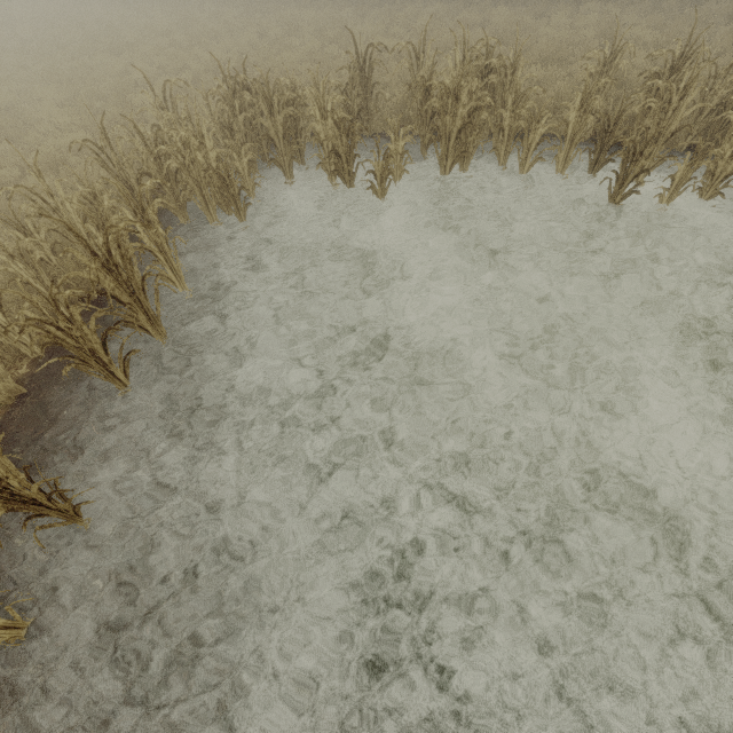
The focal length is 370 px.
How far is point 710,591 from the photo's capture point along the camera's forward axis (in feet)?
11.1

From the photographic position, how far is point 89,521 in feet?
12.9

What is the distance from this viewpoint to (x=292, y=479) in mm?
4141

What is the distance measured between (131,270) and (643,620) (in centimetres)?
654

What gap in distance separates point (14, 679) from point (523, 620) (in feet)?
14.7

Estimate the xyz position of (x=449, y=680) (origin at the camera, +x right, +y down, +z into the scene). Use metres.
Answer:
(0.69, 2.63, 3.06)

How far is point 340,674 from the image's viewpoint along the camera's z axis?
3111 mm

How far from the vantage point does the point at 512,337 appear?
525 cm

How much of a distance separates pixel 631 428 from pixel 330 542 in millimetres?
3724

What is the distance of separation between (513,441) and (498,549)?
48.3 inches

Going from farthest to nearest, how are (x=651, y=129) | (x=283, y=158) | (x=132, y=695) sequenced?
(x=283, y=158) → (x=651, y=129) → (x=132, y=695)

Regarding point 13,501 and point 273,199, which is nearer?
point 13,501

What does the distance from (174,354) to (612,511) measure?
228 inches

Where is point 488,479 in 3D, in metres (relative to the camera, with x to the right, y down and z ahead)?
(1.36, 1.25, 4.07)

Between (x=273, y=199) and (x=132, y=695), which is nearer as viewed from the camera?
(x=132, y=695)

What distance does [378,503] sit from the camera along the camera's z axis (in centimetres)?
395

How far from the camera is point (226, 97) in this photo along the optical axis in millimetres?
7320

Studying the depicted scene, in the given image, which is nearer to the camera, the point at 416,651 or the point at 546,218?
the point at 416,651

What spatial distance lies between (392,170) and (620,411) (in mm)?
5985

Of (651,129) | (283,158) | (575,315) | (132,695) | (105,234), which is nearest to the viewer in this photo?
(132,695)

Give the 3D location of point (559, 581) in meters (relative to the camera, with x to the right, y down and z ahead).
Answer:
(1.83, 2.03, 3.47)

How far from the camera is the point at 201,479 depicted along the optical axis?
4168 mm

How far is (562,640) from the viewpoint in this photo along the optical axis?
126 inches
